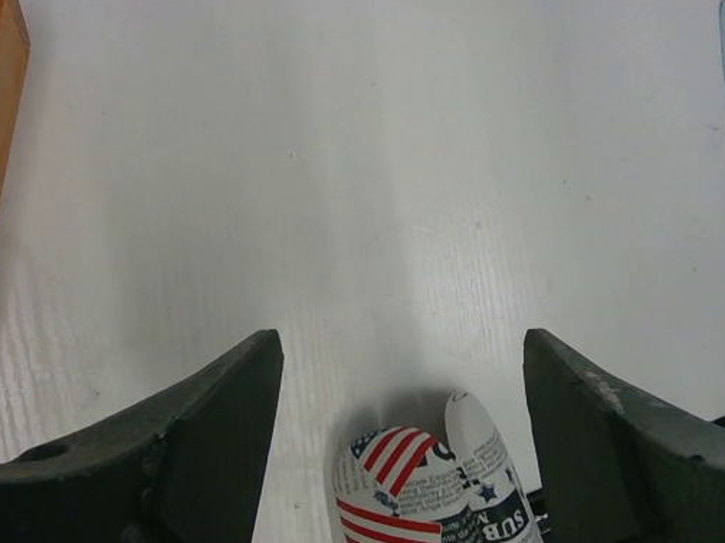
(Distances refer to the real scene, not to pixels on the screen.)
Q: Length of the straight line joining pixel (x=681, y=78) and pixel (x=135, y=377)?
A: 39.0 cm
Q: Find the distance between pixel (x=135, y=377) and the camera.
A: 23.1 cm
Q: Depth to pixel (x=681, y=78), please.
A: 37.6 cm
